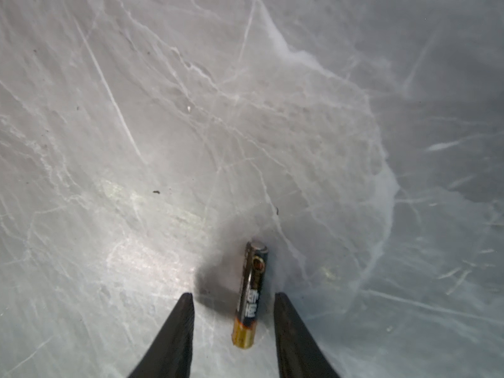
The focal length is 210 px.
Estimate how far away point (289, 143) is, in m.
0.09
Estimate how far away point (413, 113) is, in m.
0.09
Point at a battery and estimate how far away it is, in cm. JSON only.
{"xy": [256, 251], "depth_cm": 8.9}
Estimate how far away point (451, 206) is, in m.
0.09
